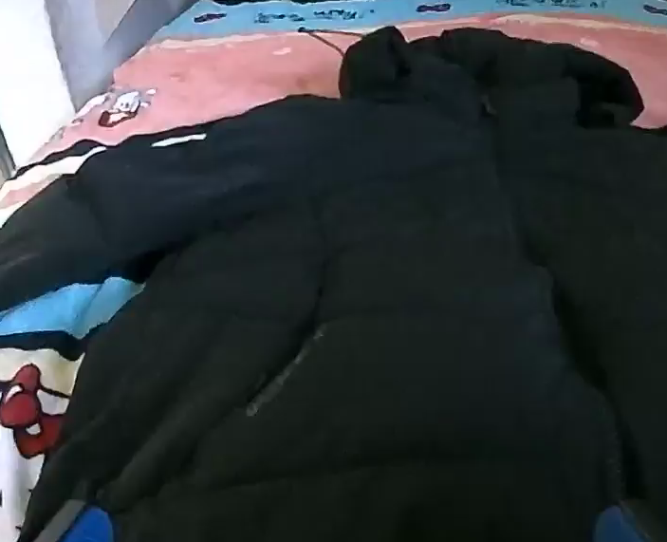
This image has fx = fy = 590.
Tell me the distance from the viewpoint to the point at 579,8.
About 1142 mm.
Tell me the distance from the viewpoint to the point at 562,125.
About 543 mm.
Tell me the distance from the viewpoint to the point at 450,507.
About 184 mm.
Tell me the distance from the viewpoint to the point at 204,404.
About 249 mm.
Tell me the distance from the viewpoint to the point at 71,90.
About 1331 mm.
